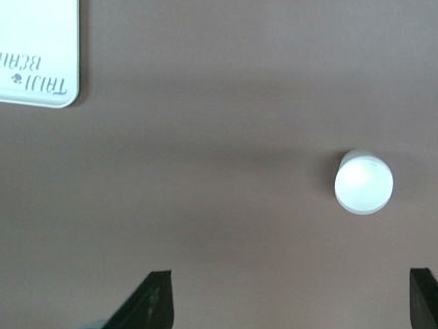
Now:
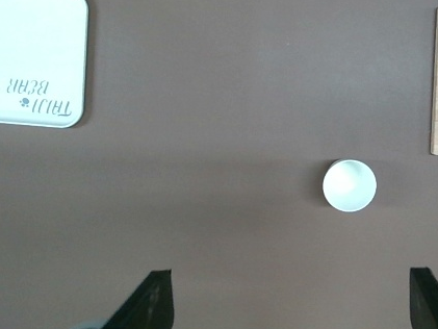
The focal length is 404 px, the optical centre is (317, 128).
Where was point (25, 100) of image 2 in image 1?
[17, 76]
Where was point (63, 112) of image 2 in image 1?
[58, 91]
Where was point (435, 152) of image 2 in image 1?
out of view
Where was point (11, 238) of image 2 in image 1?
[14, 217]
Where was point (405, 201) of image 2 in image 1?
[423, 196]
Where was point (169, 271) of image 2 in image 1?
on the gripper
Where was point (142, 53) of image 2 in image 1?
[139, 27]
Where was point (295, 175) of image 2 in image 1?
[306, 165]
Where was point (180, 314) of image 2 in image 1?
[185, 298]
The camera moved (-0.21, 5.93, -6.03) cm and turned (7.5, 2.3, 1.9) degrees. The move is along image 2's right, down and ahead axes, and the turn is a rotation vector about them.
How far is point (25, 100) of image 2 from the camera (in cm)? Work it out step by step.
Same point in image 1: (17, 76)
Lens distortion: small
Without the rotation = (17, 76) rotated by (-7.5, -2.3, -1.9) degrees = (-8, 139)
Shift in y = 139 - 100 = 39 px
Pixels from centre = 139 - 128 = 11 px
Depth = (focal length * move down - pixels from centre * move ahead) / shift = (404 * 5.93 - 11 * (-6.03)) / 39 = (2395.72 - (-66.33)) / 39 = 2462.05 / 39 = 63.1 cm
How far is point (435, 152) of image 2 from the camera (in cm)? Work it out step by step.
Same point in image 1: out of view, so can't triangulate
Depth: about 65.1 cm
